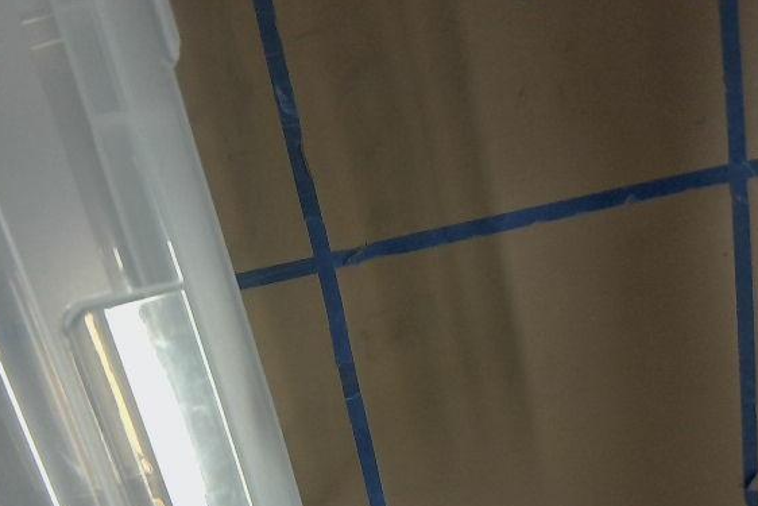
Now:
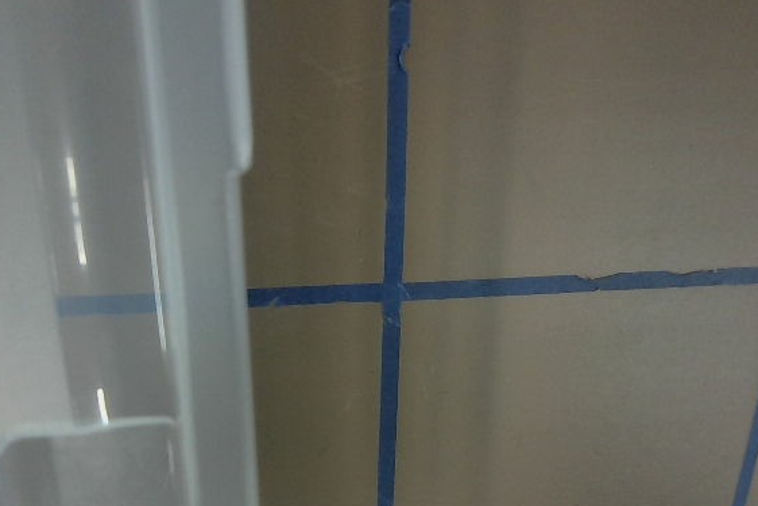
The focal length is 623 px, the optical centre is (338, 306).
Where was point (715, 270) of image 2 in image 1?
out of view
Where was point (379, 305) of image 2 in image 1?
[727, 187]
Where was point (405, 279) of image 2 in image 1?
[750, 158]
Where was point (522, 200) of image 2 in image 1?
out of view
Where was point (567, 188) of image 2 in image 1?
out of view
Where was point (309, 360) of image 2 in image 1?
[666, 251]
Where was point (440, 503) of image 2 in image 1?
out of view
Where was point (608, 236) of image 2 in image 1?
out of view
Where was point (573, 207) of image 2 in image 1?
out of view
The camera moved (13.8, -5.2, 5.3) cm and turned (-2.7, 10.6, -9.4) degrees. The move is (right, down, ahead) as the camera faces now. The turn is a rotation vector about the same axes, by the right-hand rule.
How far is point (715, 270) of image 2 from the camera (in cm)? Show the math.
In image 1: out of view, so can't triangulate
Depth by eye ≈ 35.0 cm
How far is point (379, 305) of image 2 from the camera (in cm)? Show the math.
In image 1: (727, 187)
Lens distortion: small
Without the rotation = (727, 187) rotated by (2.7, -10.6, 9.4) degrees = (599, 220)
Parallax in x = 599 - 379 = 220 px
Pixels from centre = 599 - 338 = 261 px
Depth = (focal length * move right - pixels from centre * move ahead) / parallax = (623 * 13.8 - 261 * 5.3) / 220 = (8597.4 - 1383.3) / 220 = 7214.1 / 220 = 32.8 cm
